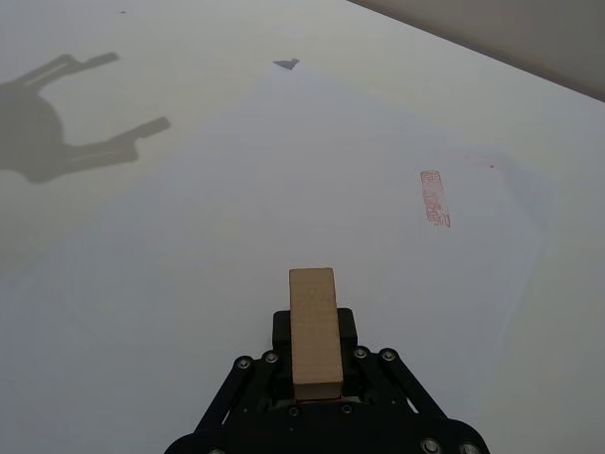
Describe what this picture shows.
A black gripper holds a light brown block above a white surface with a sheet of paper that has a red mark on it, and a gripper-shaped shadow falls on the left.
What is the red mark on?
The red mark is on the sheet of white paper.
Tell me by how much the spot at pixel (x=538, y=126) is farther from the camera than the stamp @ (x=314, y=327). Tell me briefly.
120 mm more distance.
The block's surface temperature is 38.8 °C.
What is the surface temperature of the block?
38.8 °C
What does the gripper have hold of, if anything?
It is holding a rectangular block that looks like wood.
